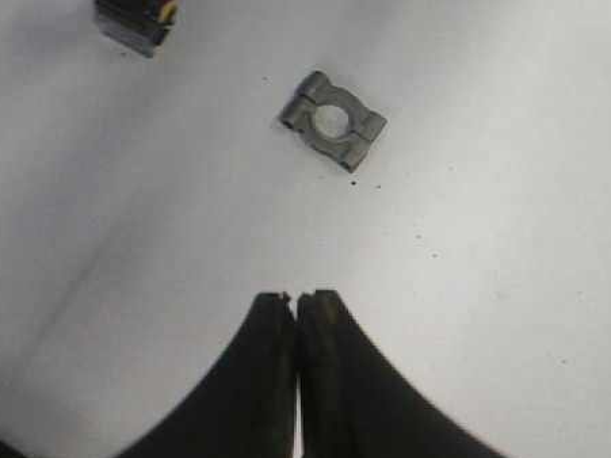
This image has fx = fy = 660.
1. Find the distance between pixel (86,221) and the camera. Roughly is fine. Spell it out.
Thirty-six centimetres
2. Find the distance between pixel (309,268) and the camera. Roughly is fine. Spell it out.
Thirty-seven centimetres
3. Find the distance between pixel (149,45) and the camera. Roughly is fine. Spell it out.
Thirty-seven centimetres
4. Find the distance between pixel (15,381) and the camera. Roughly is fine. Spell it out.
Thirty-four centimetres
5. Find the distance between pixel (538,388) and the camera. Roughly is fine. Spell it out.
Thirty-eight centimetres
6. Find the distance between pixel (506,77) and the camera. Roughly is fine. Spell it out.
Forty-two centimetres
